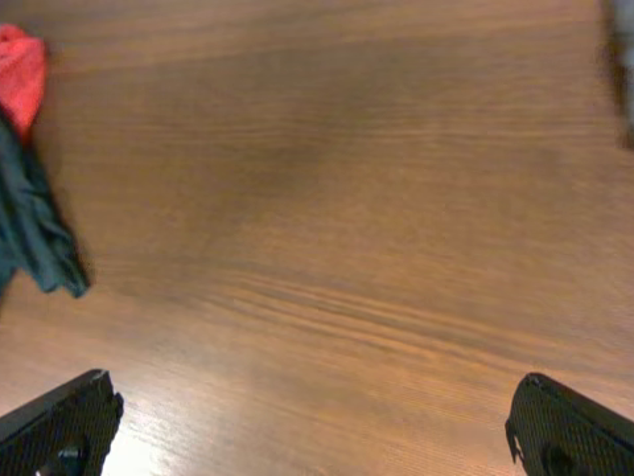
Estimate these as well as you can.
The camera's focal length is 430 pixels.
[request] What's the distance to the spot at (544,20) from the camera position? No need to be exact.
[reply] approx. 13in
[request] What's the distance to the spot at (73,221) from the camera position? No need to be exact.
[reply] approx. 20in
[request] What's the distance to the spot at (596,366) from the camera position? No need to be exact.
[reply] approx. 11in
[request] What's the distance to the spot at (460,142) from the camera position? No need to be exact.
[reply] approx. 14in
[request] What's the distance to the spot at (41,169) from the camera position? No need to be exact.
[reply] approx. 22in
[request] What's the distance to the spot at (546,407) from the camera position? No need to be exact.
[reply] approx. 3in
